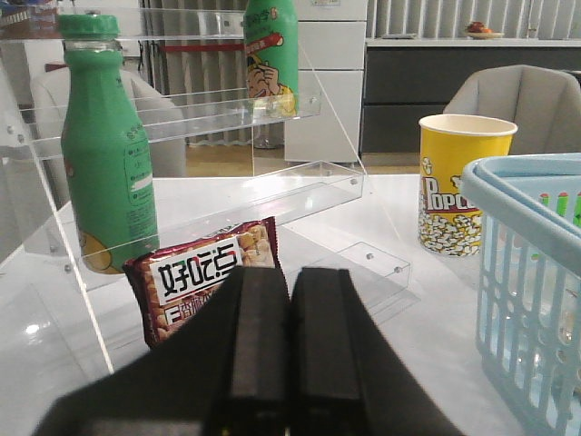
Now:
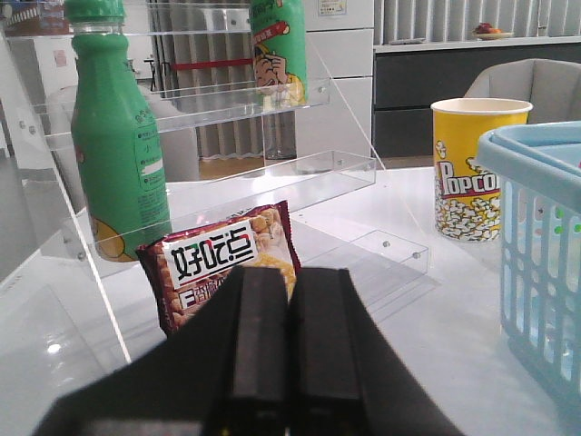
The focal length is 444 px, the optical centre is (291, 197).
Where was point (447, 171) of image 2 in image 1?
[431, 187]
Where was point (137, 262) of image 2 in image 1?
[124, 276]
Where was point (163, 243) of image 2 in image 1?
[151, 260]
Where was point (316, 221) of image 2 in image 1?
[303, 227]
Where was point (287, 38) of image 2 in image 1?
[280, 50]
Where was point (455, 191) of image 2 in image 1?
[438, 206]
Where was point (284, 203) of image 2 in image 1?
[272, 219]
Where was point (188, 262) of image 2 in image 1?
[175, 279]
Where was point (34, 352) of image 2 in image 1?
[17, 355]
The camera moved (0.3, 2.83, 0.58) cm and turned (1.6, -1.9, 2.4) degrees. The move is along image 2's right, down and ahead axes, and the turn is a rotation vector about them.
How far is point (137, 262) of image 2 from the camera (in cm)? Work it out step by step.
Match in image 1: (124, 276)
Lens distortion: small
With the camera's turn undone = (124, 276) rotated by (-1.6, 1.9, -2.4) degrees = (143, 294)
Disparity in y = 294 - 262 = 32 px
Pixels from centre = 294 - 197 = 97 px
Depth = (focal length * move down - pixels from centre * move ahead) / disparity = (444 * 2.83 - 97 * 0.58) / 32 = (1256.52 - 56.26) / 32 = 1200.26 / 32 = 37.5 cm
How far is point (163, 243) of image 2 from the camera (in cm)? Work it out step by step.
Match in image 1: (151, 260)
Lens distortion: small
With the camera's turn undone = (151, 260) rotated by (-1.6, 1.9, -2.4) degrees = (169, 278)
Disparity in y = 278 - 243 = 35 px
Pixels from centre = 278 - 197 = 81 px
Depth = (focal length * move down - pixels from centre * move ahead) / disparity = (444 * 2.83 - 81 * 0.58) / 35 = (1256.52 - 46.98) / 35 = 1209.54 / 35 = 34.6 cm
